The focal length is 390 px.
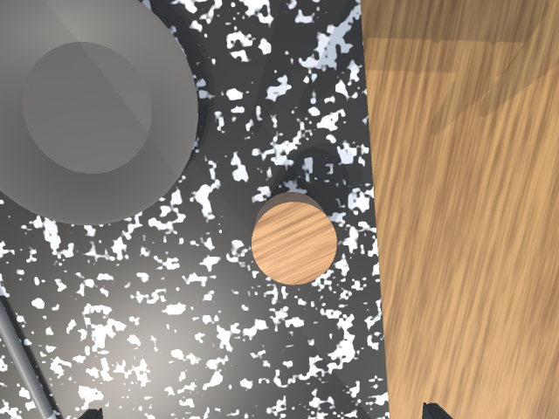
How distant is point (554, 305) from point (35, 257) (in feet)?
1.271

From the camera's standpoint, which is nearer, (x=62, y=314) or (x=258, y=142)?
(x=258, y=142)

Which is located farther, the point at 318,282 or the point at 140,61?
the point at 318,282

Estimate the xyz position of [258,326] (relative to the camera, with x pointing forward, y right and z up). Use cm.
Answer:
(29.5, -1.6, -8.8)

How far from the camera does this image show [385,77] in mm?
266

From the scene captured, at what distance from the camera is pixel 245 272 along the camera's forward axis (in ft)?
0.944

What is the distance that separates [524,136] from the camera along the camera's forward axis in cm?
27.4

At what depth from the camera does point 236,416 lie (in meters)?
0.308

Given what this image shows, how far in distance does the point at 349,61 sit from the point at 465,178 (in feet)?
0.383

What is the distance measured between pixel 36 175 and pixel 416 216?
26.5 cm

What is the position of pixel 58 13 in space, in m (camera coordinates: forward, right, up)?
(0.245, -0.139, 0.123)

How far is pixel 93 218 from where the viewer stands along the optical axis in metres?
0.263

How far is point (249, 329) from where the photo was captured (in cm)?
29.5

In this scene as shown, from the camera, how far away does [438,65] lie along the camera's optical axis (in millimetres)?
265

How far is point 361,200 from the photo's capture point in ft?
0.916

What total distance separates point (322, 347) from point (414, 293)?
3.17 inches
